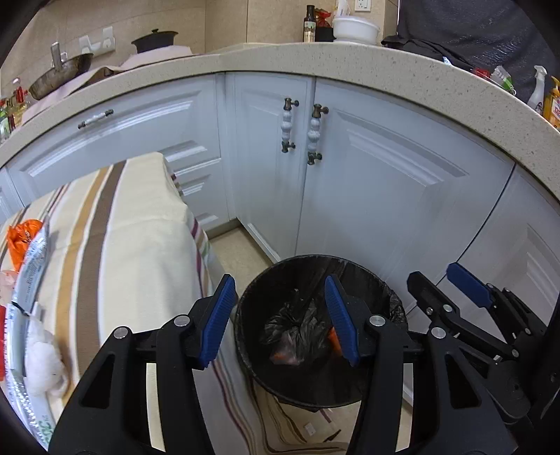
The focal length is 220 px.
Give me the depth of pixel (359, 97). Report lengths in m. Looks like 0.269 metres.
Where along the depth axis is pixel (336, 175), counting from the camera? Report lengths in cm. 38.3 centimetres or so.
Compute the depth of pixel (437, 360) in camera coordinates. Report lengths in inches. 1.9 inches.
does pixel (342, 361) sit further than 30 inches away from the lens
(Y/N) N
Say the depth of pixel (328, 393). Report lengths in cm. Maybe 24.0 centimetres.
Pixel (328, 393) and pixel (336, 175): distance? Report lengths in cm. Around 36.7 centimetres.
